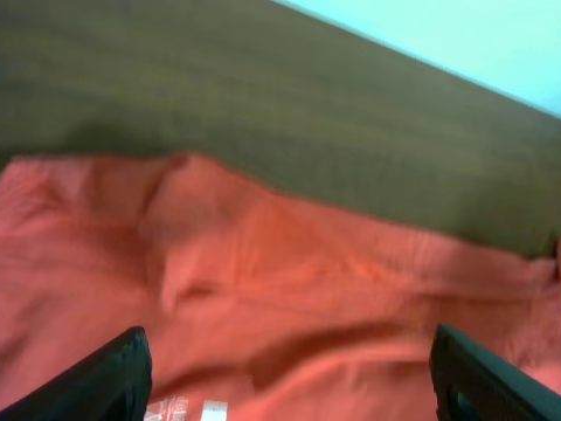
Operator: Estimate how far from the lens point [157, 392] is. I need it in centimeters.
Robot: It's about 23 centimetres away.
Operator: what depth is point [462, 80] at
I need it in centimeters.
Robot: Maybe 51 centimetres.
Operator: Straight-line distance, point [462, 80] to point [92, 260] in centimeters?
Robot: 50 centimetres or so.
Operator: Let me know the depth of point [200, 385]. I need it in centimeters.
Robot: Somewhere near 24 centimetres.
Operator: Find the difference in distance from the camera, point [291, 119] versus point [113, 61]. I need it in centimeters.
Robot: Looks like 6 centimetres.
Operator: Point [92, 260] — depth in centimeters?
Robot: It's about 24 centimetres away.
Operator: Depth of point [477, 215] from the viewer in centimeters?
Robot: I'd estimate 44 centimetres.
Operator: Estimate the real-world distance between point [291, 119] and point [113, 61]. I need it in centimeters.
Robot: About 15 centimetres apart.
